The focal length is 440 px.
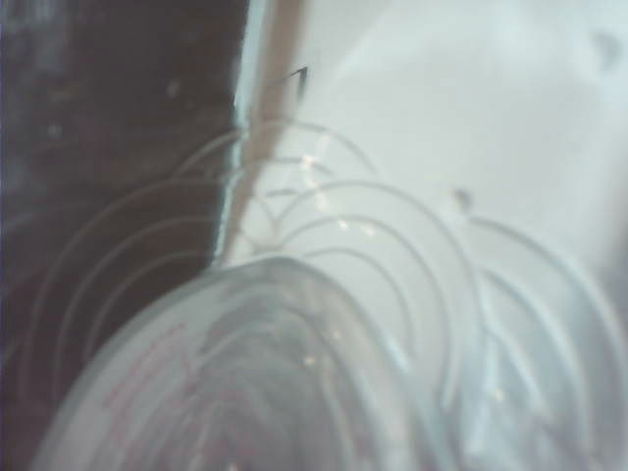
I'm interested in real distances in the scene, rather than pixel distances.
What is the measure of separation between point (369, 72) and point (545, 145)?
15.5 cm

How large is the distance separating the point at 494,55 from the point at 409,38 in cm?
7.5

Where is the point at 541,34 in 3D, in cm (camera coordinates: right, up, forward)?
(9.2, 8.5, 18.8)

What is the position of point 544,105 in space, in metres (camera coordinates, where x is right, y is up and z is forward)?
(0.090, 0.053, 0.182)

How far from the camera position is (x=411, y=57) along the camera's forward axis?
0.869 feet

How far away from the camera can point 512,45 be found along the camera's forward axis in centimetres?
20.1

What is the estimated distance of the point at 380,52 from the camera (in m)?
0.294

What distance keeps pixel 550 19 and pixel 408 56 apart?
9.4 cm

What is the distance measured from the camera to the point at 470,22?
0.227 metres

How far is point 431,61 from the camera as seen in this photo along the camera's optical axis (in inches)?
9.81

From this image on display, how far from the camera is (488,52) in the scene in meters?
0.213

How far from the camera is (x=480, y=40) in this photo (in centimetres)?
21.8

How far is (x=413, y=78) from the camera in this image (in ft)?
0.855

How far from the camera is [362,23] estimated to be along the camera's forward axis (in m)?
0.319

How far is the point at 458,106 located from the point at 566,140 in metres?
0.066

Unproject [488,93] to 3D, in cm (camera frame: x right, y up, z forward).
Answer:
(7.7, 6.7, 20.9)
